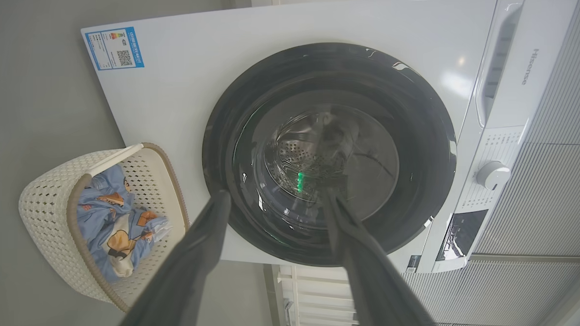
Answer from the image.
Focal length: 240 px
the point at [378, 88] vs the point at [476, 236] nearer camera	point at [378, 88]
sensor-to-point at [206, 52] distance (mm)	415
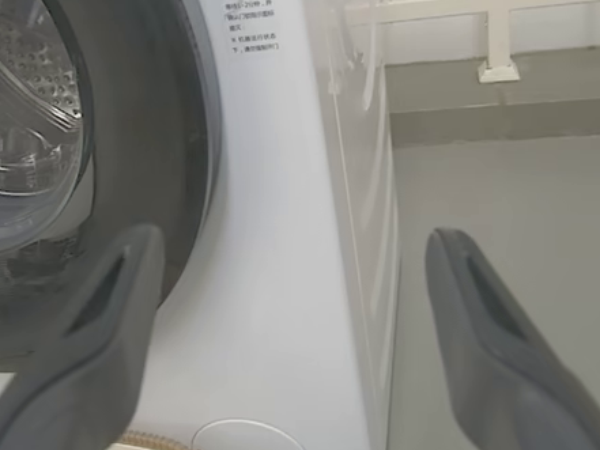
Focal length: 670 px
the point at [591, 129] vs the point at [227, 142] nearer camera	point at [227, 142]
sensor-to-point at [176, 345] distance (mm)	551
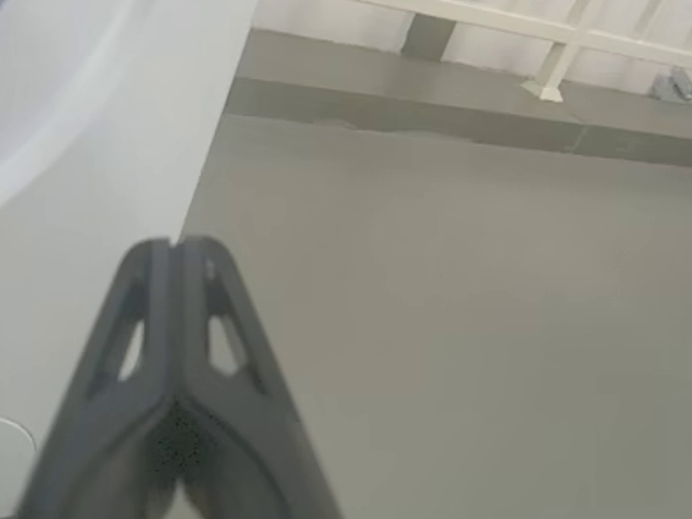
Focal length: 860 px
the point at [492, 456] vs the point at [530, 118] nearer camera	point at [492, 456]
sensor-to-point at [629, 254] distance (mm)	1589
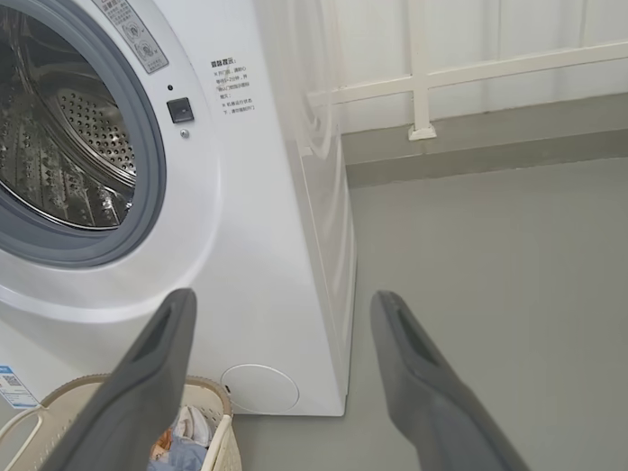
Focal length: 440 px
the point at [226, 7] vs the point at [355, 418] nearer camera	point at [226, 7]
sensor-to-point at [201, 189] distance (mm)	468
